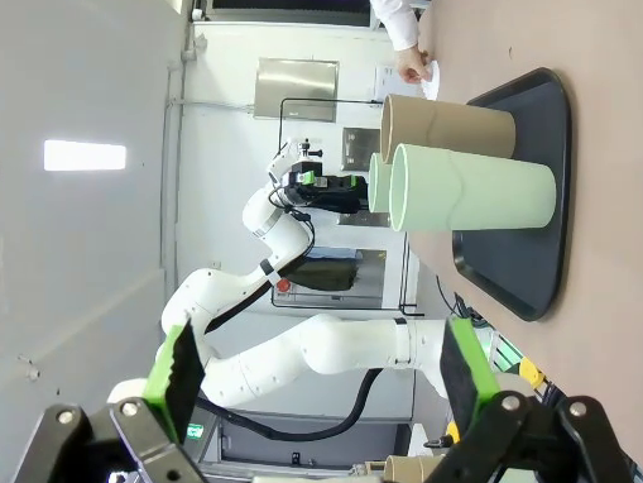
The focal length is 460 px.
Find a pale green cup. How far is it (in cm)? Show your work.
Position in the image: (444, 190)
Opposite edges: (472, 154), (472, 229)
Span in the image = 229 - 154 = 75 px
True span ~ 7.2 cm
Depth = focal length * true span / span in the image = 460 * 7.2 / 75 = 44.2 cm
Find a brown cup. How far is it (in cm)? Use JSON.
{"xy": [418, 122], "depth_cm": 50.2}
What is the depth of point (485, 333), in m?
0.888
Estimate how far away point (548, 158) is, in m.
0.426
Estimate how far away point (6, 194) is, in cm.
195.3
